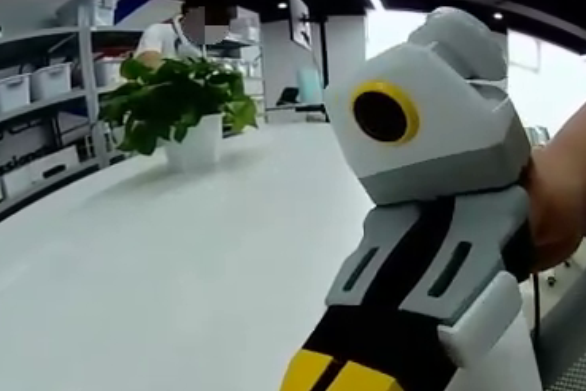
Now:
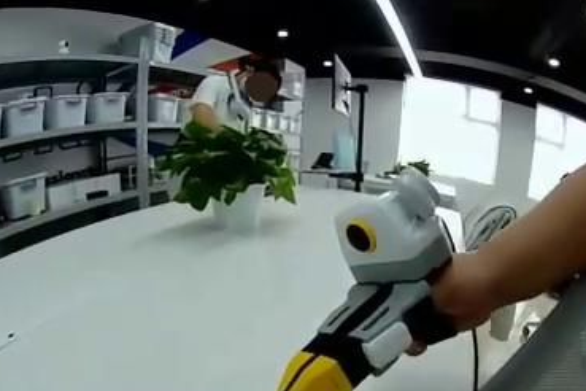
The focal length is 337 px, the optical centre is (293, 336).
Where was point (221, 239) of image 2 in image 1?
[178, 182]
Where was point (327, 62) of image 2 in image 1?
[282, 4]
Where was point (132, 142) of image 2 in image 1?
[84, 111]
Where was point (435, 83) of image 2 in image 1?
[399, 14]
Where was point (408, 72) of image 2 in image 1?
[369, 6]
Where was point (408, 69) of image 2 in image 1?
[369, 2]
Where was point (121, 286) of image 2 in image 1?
[56, 256]
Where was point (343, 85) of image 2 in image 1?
[301, 17]
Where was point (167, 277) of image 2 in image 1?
[109, 233]
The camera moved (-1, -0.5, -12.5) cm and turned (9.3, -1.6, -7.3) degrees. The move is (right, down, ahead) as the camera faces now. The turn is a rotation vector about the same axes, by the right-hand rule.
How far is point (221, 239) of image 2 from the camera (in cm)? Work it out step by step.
In image 1: (178, 182)
Lens distortion: too large to triangulate
Estimated depth ≈ 80.1 cm
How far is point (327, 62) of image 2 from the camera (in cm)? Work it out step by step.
In image 1: (282, 4)
Lens distortion: too large to triangulate
Estimated depth ≈ 412.0 cm
